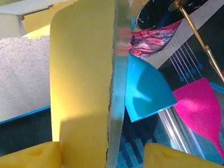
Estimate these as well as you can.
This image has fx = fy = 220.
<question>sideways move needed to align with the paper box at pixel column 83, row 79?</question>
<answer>The TCP must translate sideways to align with the paper box at pixel column 83, row 79, by 0.7 cm to the left.</answer>
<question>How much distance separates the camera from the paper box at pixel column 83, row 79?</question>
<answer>Seen from the camera, the paper box at pixel column 83, row 79 lies at a depth of 8.1 cm.</answer>
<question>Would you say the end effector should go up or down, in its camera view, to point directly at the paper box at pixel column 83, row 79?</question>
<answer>To be aimed dead at the paper box at pixel column 83, row 79, I should move in my camera view up.</answer>
